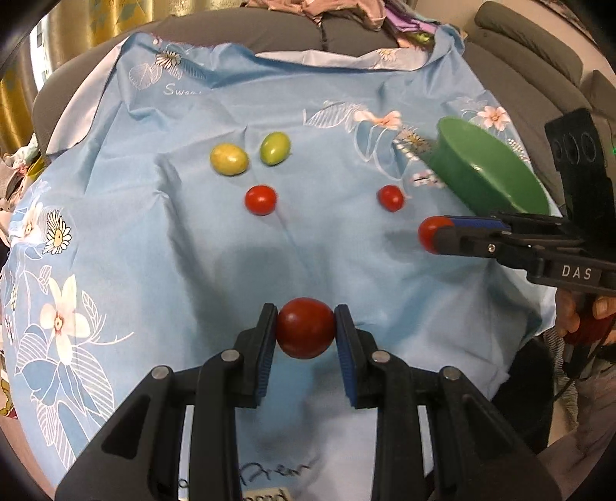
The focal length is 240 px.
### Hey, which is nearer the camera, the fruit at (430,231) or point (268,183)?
fruit at (430,231)

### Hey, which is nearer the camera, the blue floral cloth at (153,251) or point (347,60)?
blue floral cloth at (153,251)

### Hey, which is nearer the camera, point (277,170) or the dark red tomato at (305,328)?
dark red tomato at (305,328)

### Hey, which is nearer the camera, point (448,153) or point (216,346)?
point (216,346)

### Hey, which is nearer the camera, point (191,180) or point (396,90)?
point (191,180)

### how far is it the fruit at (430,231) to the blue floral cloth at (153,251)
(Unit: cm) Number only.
20.5

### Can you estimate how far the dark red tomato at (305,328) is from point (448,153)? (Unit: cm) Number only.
24.7

